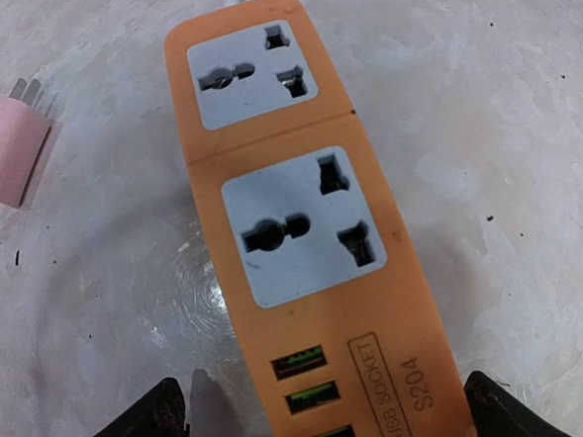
**The orange power strip stays where it is. Does the pink charger need to be moved left or right to reach it?**
right

**Quick one: in the image, is the orange power strip down or up from the pink charger?**
down

**Does a forward translation of 80 mm carry the gripper's fingertips past the point level with the pink charger? Write 1 for yes and 0 for no.**
1

